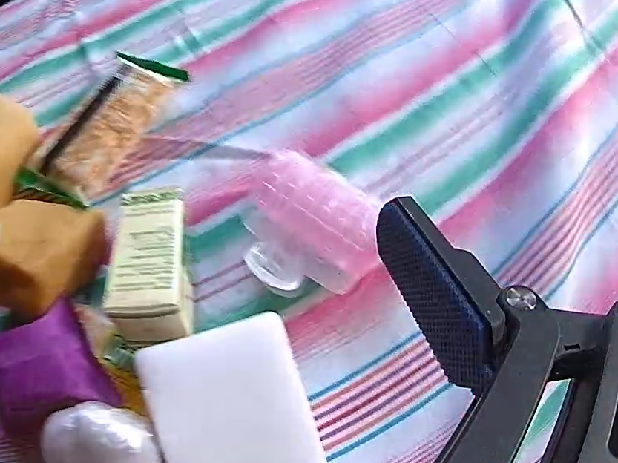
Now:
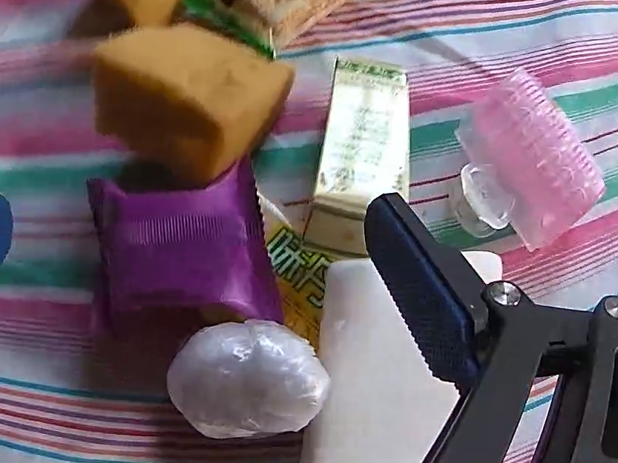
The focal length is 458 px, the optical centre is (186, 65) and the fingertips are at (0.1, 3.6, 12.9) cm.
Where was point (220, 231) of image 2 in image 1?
[56, 346]
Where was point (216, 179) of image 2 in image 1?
[46, 311]
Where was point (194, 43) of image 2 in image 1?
[24, 214]
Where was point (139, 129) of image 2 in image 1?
out of view
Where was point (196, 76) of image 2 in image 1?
[16, 242]
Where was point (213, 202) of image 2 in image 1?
[49, 326]
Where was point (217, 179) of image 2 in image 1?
[47, 311]
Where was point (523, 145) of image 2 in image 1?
[298, 213]
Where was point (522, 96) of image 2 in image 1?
[285, 175]
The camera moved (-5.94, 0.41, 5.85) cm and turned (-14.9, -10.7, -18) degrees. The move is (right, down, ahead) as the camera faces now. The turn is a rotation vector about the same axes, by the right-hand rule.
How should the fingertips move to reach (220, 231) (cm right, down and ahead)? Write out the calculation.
Same point in image 1: (56, 346)
Lens distortion: too large to triangulate
Depth ≈ 13.4 cm
Right of the camera ≈ 1.1 cm
Down from the camera ≈ 5.1 cm
From the fingertips = (right, down, depth) - fingertips = (1.1, 5.1, 13.4) - (0.1, 3.6, 12.9) = (1.0, 1.5, 0.5) cm
Would closing now pinch that exact spot? maybe
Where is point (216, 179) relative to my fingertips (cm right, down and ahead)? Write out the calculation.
Same point in image 1: (46, 311)
Lens distortion: too large to triangulate
Depth ≈ 14.7 cm
Right of the camera = (x - centre x) × depth / focal length = (216 - 186) × 14.7 / 458 = 1.0 cm
Down from the camera = (y - centre y) × depth / focal length = (179 - 65) × 14.7 / 458 = 3.7 cm
From the fingertips = (right, down, depth) - fingertips = (1.0, 3.7, 14.7) - (0.1, 3.6, 12.9) = (0.9, 0.1, 1.8) cm
Would closing now pinch that exact spot? no
